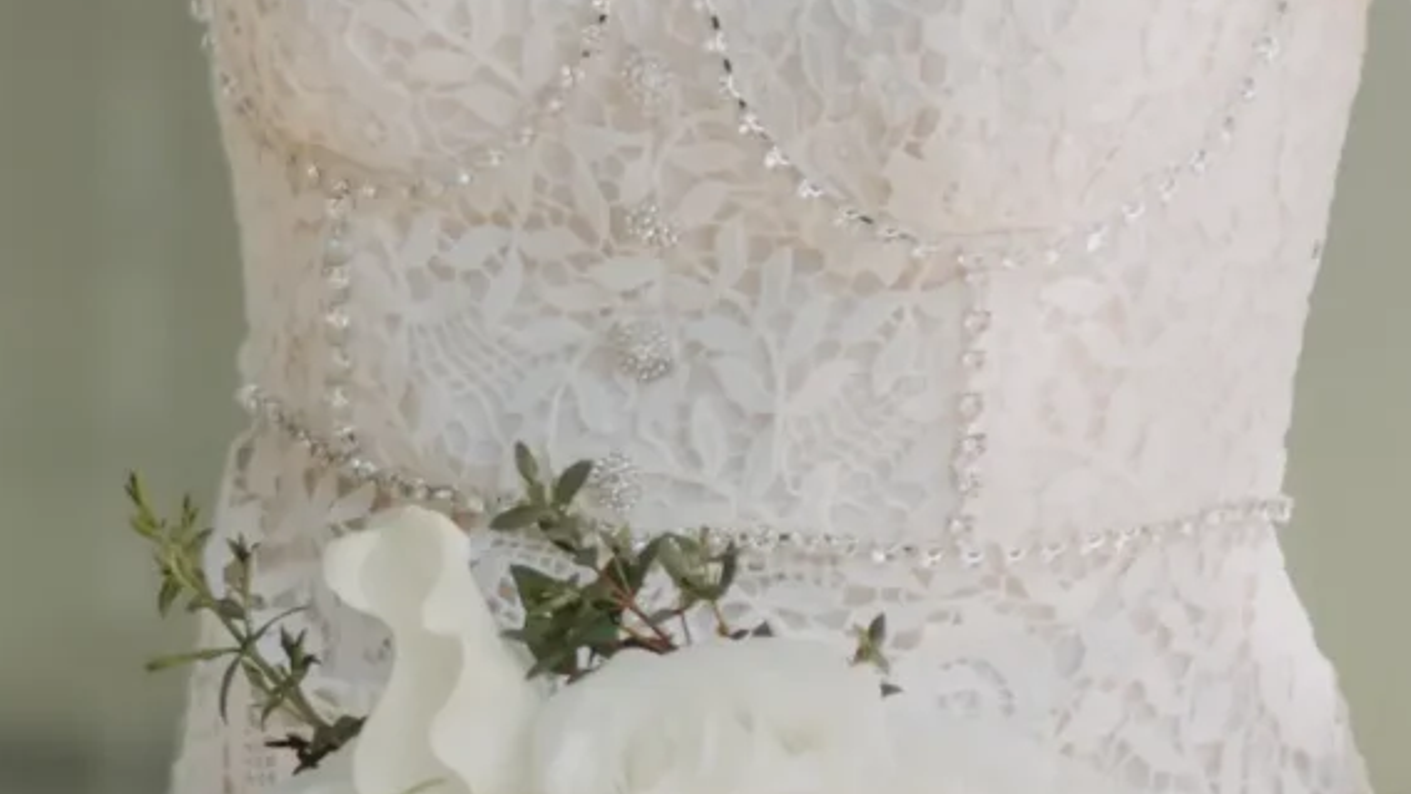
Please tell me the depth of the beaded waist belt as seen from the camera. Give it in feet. 4.9
